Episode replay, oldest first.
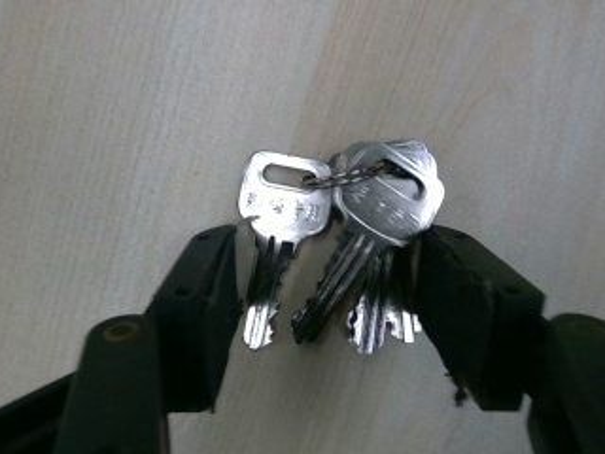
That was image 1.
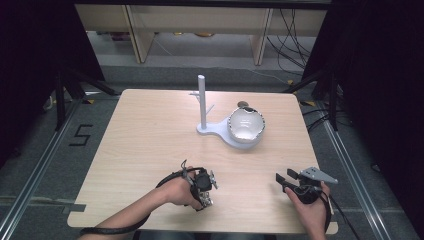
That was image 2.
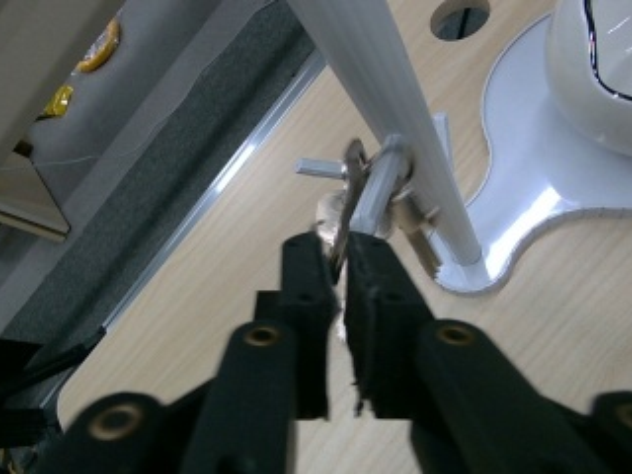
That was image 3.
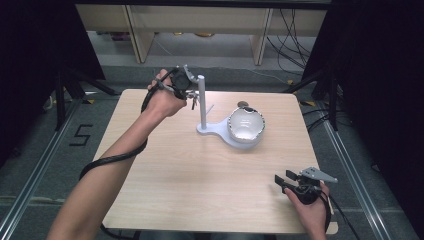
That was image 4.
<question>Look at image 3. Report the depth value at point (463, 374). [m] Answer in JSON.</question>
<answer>{"result_m": 0.061}</answer>
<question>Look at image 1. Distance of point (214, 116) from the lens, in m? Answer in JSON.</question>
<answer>{"result_m": 0.105}</answer>
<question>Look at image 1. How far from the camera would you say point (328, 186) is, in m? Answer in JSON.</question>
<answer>{"result_m": 0.104}</answer>
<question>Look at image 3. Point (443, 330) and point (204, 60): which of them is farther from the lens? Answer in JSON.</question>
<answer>{"result": "point (204, 60)"}</answer>
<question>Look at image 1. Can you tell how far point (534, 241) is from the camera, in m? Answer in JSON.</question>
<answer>{"result_m": 0.109}</answer>
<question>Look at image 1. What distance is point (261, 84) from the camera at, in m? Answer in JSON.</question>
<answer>{"result_m": 0.105}</answer>
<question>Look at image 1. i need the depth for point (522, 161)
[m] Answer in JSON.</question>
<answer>{"result_m": 0.108}</answer>
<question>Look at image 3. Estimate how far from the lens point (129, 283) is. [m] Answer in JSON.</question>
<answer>{"result_m": 1.307}</answer>
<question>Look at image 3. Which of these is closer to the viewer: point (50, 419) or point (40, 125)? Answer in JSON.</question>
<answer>{"result": "point (50, 419)"}</answer>
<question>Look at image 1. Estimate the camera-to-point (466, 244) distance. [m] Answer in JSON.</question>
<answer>{"result_m": 0.083}</answer>
